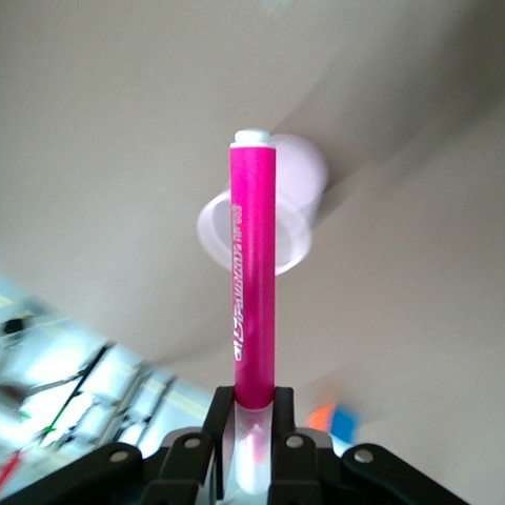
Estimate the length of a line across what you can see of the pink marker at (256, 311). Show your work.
True span ≈ 1.4 cm
Endpoints: (233, 311), (274, 311)
Apparent span = 274 − 233 = 41 px
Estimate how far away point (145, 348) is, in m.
0.750
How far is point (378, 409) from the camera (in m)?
0.680
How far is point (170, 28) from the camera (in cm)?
33.3
